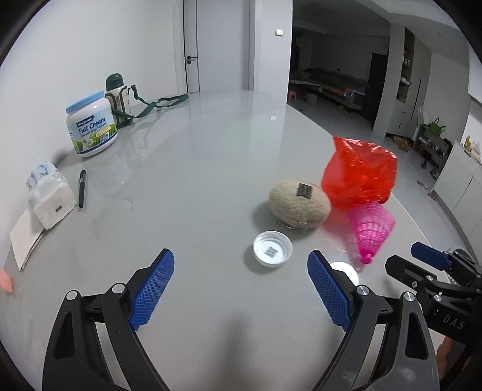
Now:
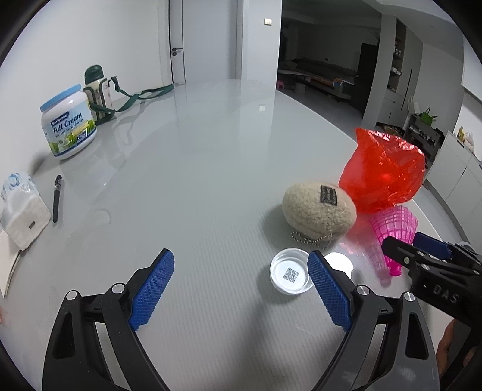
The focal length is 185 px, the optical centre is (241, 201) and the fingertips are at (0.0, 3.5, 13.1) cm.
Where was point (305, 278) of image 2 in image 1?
[283, 255]
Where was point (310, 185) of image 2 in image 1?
[291, 183]
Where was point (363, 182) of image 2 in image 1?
[339, 181]
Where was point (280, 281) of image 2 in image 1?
[262, 256]
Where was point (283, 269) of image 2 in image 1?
[265, 247]
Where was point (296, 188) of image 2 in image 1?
[279, 185]
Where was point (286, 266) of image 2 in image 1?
[268, 245]
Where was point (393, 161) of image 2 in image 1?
[366, 163]
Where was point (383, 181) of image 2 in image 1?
[357, 180]
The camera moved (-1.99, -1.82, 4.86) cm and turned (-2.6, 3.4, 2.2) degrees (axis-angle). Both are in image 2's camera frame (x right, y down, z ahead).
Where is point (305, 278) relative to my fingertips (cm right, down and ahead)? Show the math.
Same point in image 1: (283, 255)
Lens distortion: too large to triangulate
Estimated depth ≈ 13.9 cm
Right of the camera ≈ 5.4 cm
Down from the camera ≈ 6.5 cm
Offset = (right, down, depth) − fingertips = (5.4, 6.5, 13.9) − (0.0, 3.5, 13.1) = (5.4, 3.0, 0.8) cm
Would the fingertips close on that exact spot? no
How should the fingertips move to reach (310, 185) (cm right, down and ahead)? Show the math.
Same point in image 1: (291, 183)
Lens distortion: too large to triangulate
Estimated depth ≈ 16.4 cm
Right of the camera ≈ 6.5 cm
Down from the camera ≈ -1.5 cm
Offset = (right, down, depth) − fingertips = (6.5, -1.5, 16.4) − (0.0, 3.5, 13.1) = (6.5, -5.0, 3.3) cm
Would the fingertips close on that exact spot? no
